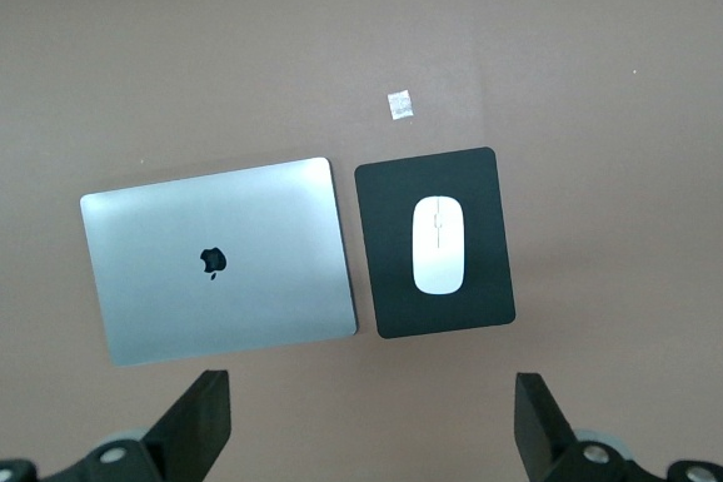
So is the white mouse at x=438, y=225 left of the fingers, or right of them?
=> Right
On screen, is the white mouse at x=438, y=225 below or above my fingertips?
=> Above
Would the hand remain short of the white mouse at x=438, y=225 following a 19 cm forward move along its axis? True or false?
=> True
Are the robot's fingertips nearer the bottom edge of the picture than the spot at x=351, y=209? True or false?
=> True
